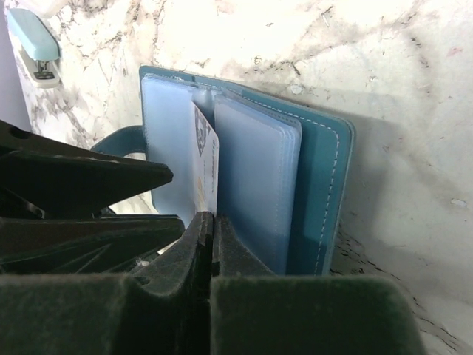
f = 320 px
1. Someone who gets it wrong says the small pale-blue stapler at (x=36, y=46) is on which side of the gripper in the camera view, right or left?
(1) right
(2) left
(1)
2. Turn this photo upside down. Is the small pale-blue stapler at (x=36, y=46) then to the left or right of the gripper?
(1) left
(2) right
(2)
